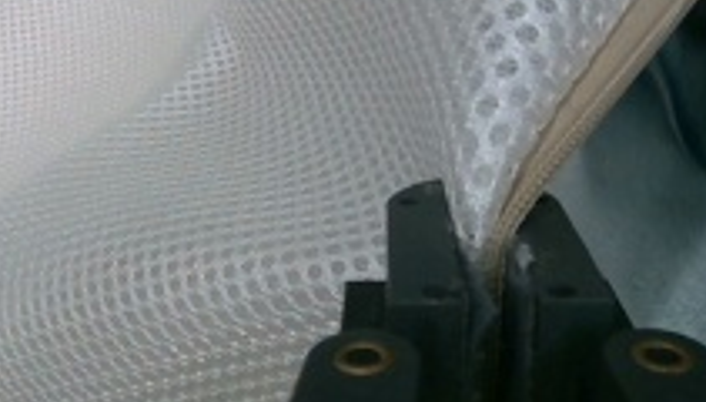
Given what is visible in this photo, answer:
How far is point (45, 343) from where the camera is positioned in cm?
18.1

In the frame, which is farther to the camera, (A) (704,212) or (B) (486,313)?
(A) (704,212)

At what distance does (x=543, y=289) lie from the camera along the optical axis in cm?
7.8

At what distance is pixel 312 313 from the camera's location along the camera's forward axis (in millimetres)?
135

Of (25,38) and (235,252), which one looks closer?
(235,252)

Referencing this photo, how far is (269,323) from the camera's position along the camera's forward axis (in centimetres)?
14.2

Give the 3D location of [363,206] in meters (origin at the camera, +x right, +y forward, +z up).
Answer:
(0.002, 0.138, -0.001)

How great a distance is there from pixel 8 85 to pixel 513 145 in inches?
9.17

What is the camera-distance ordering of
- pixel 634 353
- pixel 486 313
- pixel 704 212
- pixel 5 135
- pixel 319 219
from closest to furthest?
pixel 634 353
pixel 486 313
pixel 319 219
pixel 704 212
pixel 5 135

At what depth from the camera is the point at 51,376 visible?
0.590ft

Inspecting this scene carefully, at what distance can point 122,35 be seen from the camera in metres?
0.278

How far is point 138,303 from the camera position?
0.165 metres

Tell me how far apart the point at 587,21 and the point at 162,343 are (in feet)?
0.363

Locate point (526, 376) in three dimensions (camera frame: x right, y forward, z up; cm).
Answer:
(1.9, 7.7, -1.9)

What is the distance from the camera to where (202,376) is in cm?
15.5

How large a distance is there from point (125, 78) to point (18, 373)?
11.8cm

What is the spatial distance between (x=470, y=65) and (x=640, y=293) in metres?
0.123

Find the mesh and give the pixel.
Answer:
(115, 125)
